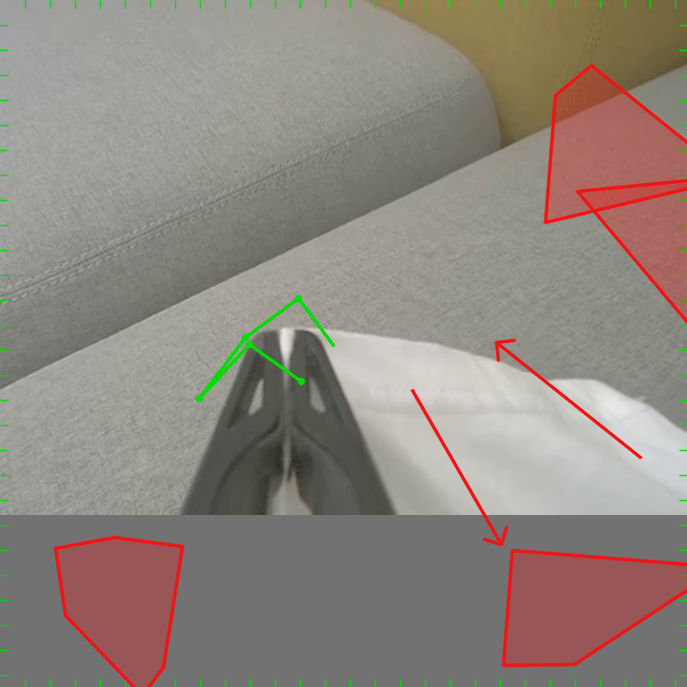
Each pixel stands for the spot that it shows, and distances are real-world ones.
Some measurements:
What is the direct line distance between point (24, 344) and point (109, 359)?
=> 0.121 m.
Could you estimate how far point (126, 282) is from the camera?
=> 0.344 m.
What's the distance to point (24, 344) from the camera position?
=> 0.317 m.
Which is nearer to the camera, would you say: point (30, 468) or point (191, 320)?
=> Point (30, 468).
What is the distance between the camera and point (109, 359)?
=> 0.243 m.
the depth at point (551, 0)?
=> 0.494 m.
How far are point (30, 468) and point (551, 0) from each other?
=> 0.534 m.
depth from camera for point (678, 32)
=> 0.524 m.
